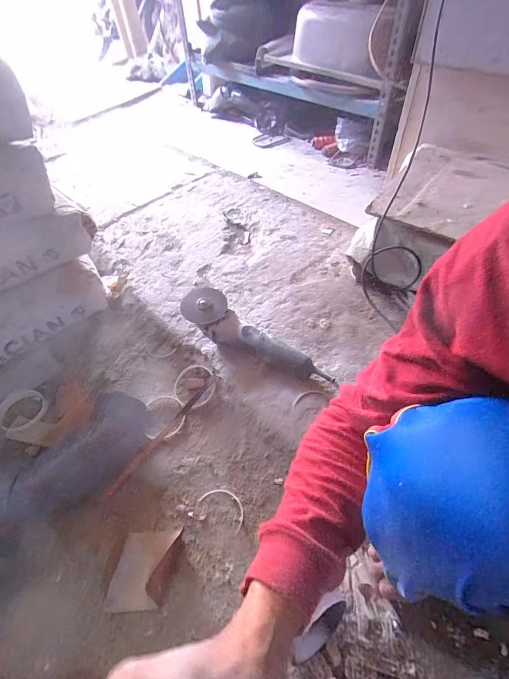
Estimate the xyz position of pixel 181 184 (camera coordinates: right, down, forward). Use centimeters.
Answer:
(-27.3, -57.7, 129.8)

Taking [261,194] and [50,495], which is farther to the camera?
[261,194]

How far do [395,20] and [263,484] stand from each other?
117.3 centimetres

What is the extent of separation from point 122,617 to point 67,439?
30.3cm

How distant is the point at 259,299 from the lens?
34.15 inches

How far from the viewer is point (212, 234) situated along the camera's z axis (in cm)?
107.6

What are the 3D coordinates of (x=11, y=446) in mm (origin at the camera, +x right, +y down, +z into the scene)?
(-472, 208, 677)

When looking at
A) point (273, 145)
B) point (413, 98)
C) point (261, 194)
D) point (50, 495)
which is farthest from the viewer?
point (273, 145)

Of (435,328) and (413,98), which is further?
(413,98)

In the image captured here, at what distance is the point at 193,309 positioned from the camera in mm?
721

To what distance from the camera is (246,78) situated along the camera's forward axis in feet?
4.994

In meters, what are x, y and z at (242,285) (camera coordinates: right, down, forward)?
(-0.031, -0.139, 0.902)

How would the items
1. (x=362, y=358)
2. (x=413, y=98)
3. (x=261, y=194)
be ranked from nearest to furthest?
(x=362, y=358) → (x=413, y=98) → (x=261, y=194)

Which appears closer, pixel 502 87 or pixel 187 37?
pixel 502 87

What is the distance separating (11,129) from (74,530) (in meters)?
0.647

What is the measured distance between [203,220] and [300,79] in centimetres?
70.2

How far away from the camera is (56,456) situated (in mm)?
624

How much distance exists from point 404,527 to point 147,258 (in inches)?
37.97

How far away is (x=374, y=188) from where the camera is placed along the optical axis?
1.211 metres

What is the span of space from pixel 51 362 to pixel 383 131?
1.256 metres

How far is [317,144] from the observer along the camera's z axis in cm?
144.6

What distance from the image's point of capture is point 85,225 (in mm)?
728

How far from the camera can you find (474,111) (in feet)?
2.639
